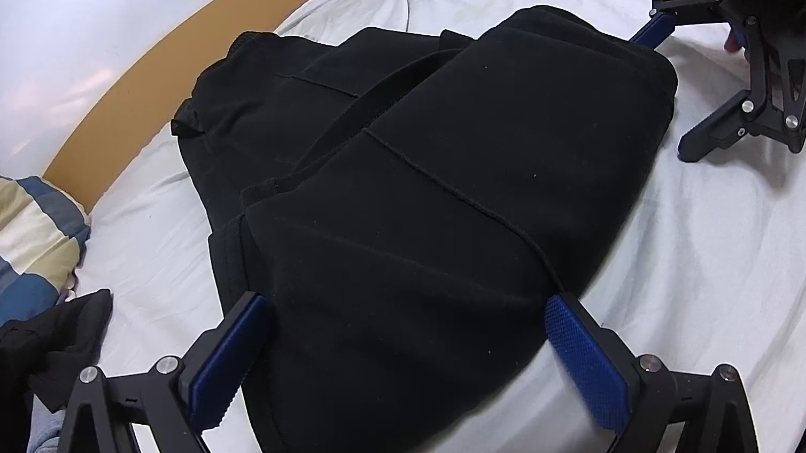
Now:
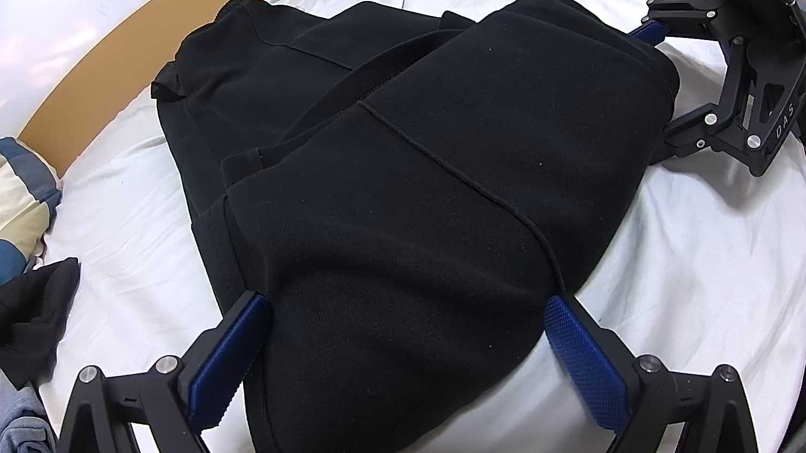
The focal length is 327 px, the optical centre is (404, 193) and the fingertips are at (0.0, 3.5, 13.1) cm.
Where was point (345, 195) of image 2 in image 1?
[353, 222]
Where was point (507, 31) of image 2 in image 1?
[502, 48]
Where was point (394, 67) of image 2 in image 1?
[397, 92]
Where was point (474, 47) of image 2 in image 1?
[471, 67]
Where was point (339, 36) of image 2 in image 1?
[344, 64]
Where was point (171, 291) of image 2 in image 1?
[200, 317]
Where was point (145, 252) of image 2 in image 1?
[174, 282]
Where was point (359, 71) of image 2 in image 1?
[364, 98]
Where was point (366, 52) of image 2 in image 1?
[370, 78]
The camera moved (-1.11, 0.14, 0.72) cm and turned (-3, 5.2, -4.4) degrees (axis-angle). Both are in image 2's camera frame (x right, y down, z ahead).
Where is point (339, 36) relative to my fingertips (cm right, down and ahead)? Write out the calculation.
In image 1: (344, 64)
Lens distortion: too large to triangulate
Depth: about 24.8 cm
Right of the camera: about -5.4 cm
Down from the camera: about -13.2 cm
From the fingertips = (right, down, depth) - fingertips = (-5.4, -13.2, 24.8) - (0.0, 3.5, 13.1) = (-5.4, -16.7, 11.7) cm
Would the fingertips close on that exact spot? no
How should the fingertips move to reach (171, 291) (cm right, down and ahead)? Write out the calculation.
In image 1: (200, 317)
Lens distortion: too large to triangulate
Depth: about 15.0 cm
Right of the camera: about -13.7 cm
Down from the camera: about 5.7 cm
From the fingertips = (right, down, depth) - fingertips = (-13.7, 5.7, 15.0) - (0.0, 3.5, 13.1) = (-13.7, 2.2, 1.9) cm
Would the fingertips close on that exact spot? no
